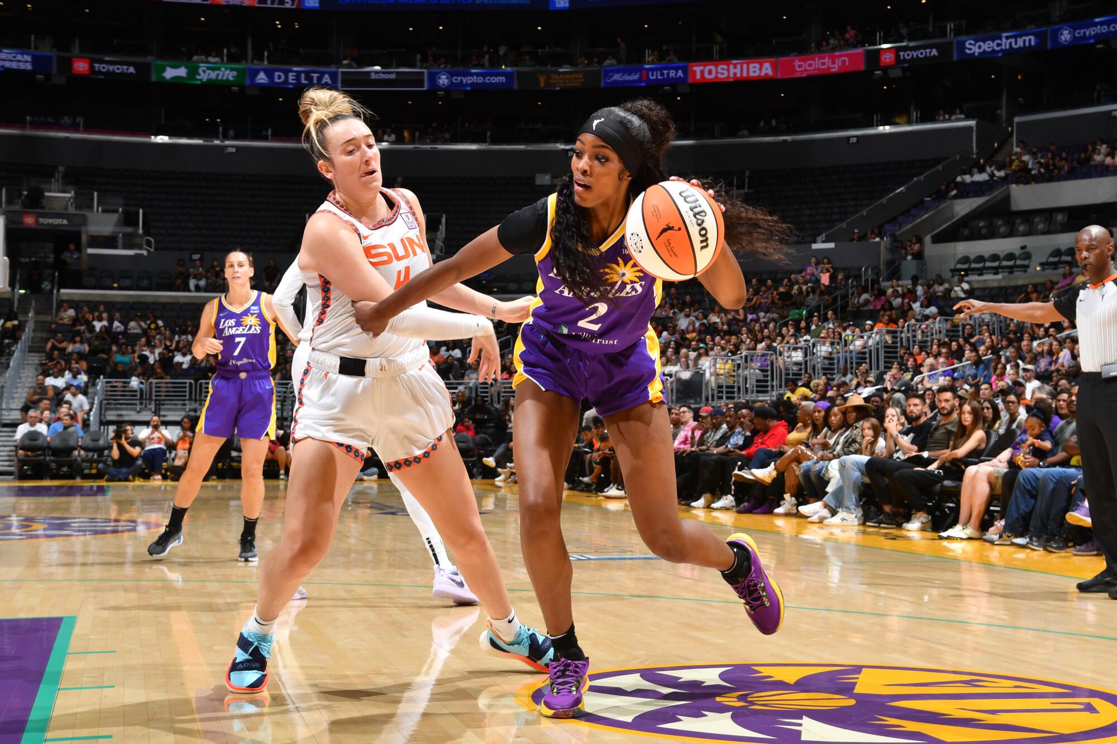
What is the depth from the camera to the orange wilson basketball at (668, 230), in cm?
310.4
